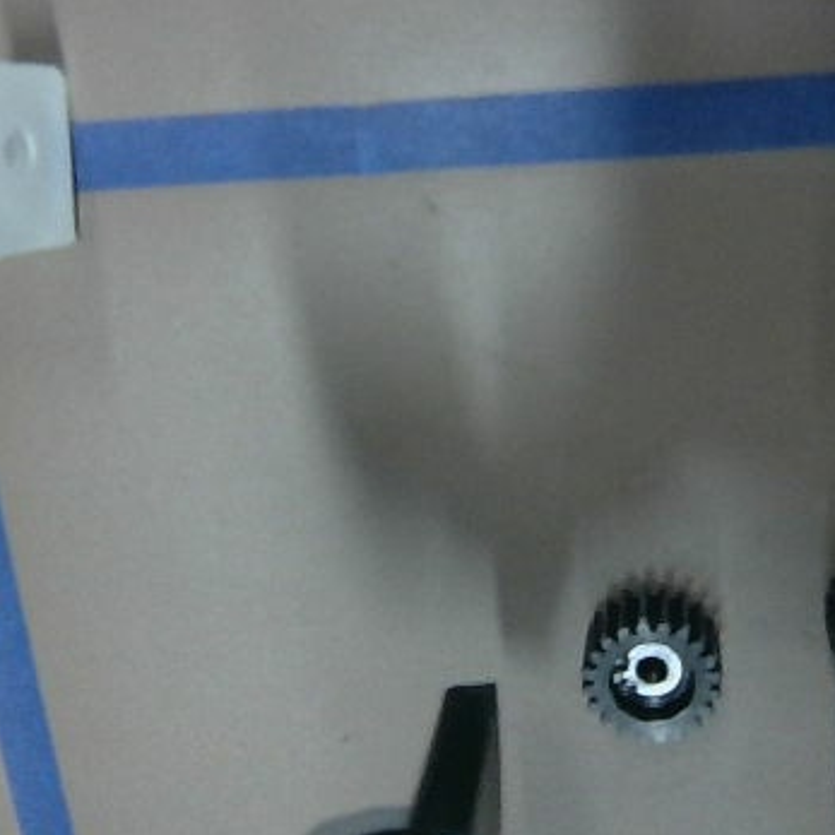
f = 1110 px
end-effector offset to the small black toothed bearing gear near (653,641)	0.0 inches to the left, 0.3 inches up, 0.9 inches forward
